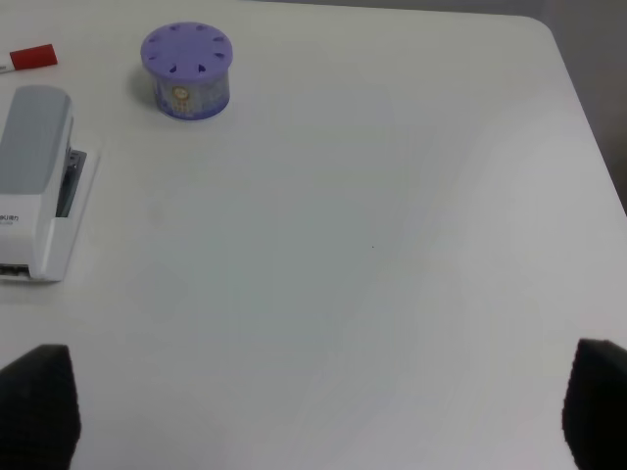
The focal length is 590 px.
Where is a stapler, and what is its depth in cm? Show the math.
Position in the image: (46, 176)
Edge pixels: (49, 86), (49, 280)
Span in the image = 280 − 86 = 194 px
Real span ≈ 13.7 cm
Depth = focal length × real span ÷ span in the image = 590 × 13.7 ÷ 194 = 41.7 cm
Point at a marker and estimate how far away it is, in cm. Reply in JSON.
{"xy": [42, 56], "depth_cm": 54.5}
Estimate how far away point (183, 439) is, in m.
0.361
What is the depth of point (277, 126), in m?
0.528
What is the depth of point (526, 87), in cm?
58.2
